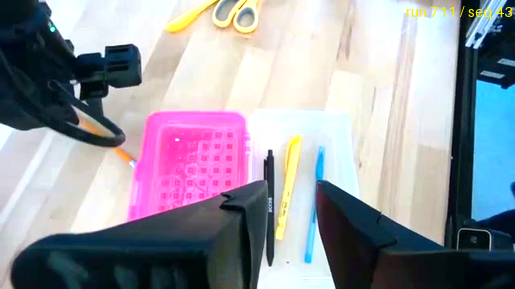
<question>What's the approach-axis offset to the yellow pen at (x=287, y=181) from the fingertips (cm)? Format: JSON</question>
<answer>{"result_cm": 20.5}</answer>
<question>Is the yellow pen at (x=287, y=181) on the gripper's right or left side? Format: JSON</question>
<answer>{"result": "right"}</answer>
